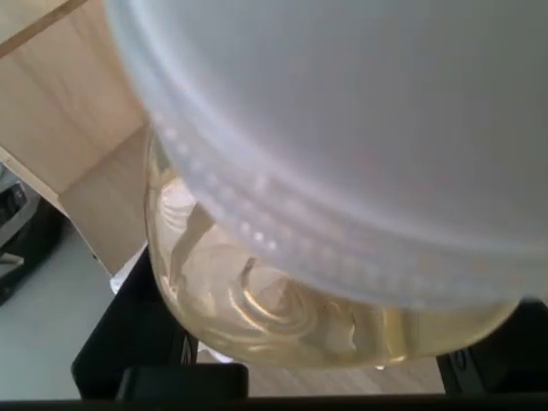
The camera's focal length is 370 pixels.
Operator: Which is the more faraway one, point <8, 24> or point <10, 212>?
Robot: point <10, 212>
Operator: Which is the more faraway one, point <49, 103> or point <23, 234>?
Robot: point <23, 234>
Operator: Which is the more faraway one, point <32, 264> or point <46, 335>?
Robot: point <32, 264>
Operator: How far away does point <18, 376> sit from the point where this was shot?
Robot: roughly 1.35 m
